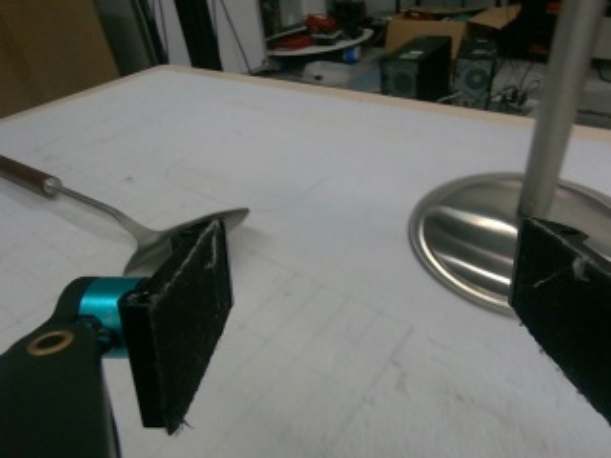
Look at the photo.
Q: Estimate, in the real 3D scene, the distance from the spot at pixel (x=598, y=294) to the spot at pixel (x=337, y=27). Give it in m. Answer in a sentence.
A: The spot at pixel (x=337, y=27) lies at a distance from the spot at pixel (x=598, y=294) of about 3.130 m.
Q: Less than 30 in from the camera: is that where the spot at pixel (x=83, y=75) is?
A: no
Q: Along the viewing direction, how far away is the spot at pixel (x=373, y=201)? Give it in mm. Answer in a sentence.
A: The camera sees the spot at pixel (x=373, y=201) at a depth of 302 mm.
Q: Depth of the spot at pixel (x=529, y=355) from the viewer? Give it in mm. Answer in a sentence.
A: The distance between the lens and the spot at pixel (x=529, y=355) is 183 mm.
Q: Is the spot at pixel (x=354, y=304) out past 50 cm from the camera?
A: no
